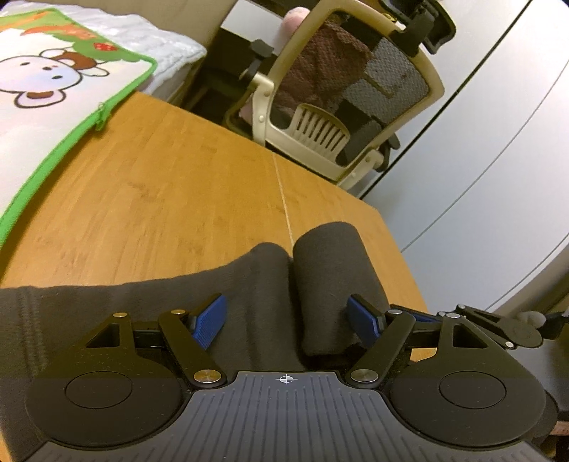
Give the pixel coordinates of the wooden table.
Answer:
(160, 198)

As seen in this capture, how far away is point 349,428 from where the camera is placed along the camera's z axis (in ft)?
0.142

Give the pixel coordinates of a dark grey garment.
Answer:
(248, 295)

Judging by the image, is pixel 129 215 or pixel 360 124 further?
pixel 360 124

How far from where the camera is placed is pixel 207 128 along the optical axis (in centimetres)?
36.0

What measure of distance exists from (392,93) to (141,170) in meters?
0.761

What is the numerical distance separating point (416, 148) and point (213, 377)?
1226mm

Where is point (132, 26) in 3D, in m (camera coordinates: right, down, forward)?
(-0.516, -0.701, 0.589)

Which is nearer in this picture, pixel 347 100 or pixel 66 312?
pixel 66 312

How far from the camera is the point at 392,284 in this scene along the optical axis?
1.265ft

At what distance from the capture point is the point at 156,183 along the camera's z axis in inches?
9.09

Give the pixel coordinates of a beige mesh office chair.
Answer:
(341, 99)

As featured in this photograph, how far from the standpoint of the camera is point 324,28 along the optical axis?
559 millimetres

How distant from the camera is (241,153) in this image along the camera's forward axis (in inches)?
14.56

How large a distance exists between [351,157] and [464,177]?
44.9 centimetres

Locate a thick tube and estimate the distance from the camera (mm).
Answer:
(334, 277), 161 mm

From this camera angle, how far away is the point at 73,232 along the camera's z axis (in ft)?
0.489

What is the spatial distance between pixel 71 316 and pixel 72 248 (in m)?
0.055

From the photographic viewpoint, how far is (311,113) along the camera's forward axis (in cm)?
76.2

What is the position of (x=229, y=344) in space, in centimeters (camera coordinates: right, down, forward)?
(-3.4, 6.7, 15.2)

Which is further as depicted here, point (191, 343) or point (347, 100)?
point (347, 100)
